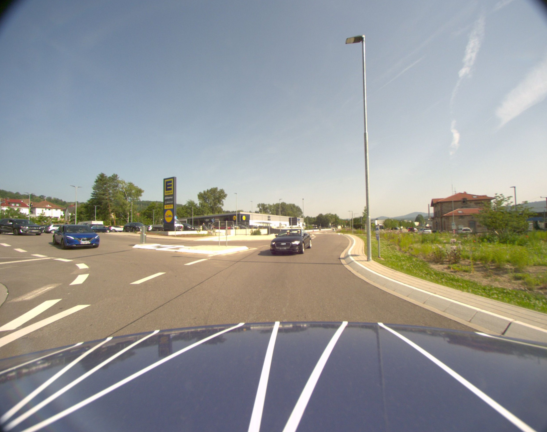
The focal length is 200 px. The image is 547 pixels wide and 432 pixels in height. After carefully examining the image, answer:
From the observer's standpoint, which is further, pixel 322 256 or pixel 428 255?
pixel 322 256

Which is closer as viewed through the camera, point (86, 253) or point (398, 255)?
point (398, 255)

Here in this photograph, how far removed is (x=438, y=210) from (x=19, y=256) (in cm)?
7755

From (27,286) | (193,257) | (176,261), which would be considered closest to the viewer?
(27,286)

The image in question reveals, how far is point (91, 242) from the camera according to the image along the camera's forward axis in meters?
14.2

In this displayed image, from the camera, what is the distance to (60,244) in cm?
1433

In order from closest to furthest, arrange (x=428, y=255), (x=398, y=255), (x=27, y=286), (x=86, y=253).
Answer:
(x=27, y=286) < (x=428, y=255) < (x=398, y=255) < (x=86, y=253)

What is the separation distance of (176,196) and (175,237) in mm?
7206

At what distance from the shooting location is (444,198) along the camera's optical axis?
53.9m

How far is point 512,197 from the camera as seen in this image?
35.6ft

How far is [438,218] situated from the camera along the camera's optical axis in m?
57.2

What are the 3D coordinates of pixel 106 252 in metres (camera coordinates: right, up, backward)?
(-11.20, -2.50, -13.65)

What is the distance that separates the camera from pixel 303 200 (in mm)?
35668

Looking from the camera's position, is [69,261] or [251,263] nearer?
[251,263]

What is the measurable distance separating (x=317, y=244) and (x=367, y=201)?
385 inches

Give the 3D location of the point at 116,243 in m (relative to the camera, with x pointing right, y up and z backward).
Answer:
(-14.50, -2.53, -18.82)

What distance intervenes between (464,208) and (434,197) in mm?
12202

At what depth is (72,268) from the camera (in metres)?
8.71

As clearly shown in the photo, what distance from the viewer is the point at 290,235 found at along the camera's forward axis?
509 inches

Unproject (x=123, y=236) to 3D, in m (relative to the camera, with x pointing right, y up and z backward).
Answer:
(-18.68, -2.57, -25.33)

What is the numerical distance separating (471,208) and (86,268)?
6831 centimetres

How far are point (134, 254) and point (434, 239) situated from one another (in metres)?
19.3

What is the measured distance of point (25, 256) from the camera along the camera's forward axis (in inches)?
471
